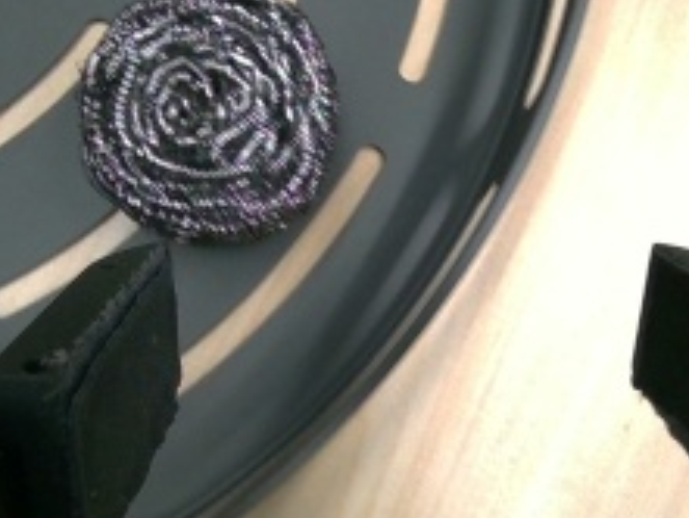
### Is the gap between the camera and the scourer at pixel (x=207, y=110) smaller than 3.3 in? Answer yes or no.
No

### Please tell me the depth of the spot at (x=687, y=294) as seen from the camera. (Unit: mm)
88 mm

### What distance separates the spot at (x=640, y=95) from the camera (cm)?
18.8 cm

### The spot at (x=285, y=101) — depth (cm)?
14.3 cm

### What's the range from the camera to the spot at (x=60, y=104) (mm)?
181 mm

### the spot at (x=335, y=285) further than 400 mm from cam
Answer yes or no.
No

